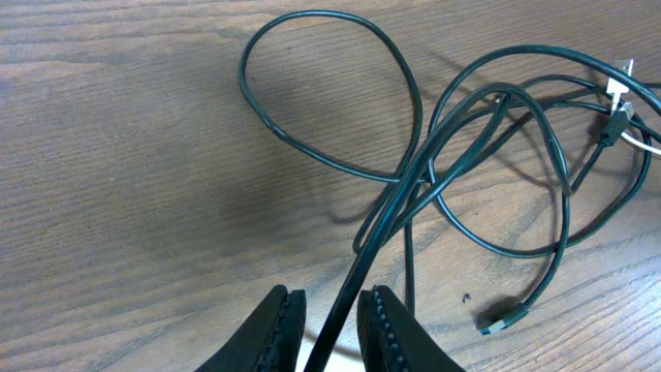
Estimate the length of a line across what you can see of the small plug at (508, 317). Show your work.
Real size ≈ 3.5 cm
Endpoints: (484, 334), (525, 306)
Apparent size = √((525 - 484)² + (334 - 306)²) = 50 px
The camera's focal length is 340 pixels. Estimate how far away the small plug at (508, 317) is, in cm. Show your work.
Distance from the camera = focal length × real size / apparent size = 340 × 3.5 / 50 = 23.8 cm
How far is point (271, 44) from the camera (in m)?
0.258
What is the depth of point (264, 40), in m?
0.258
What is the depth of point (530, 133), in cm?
27.1
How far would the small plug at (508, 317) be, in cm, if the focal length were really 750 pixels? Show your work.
Distance from the camera = focal length × real size / apparent size = 750 × 3.5 / 50 = 52.5 cm
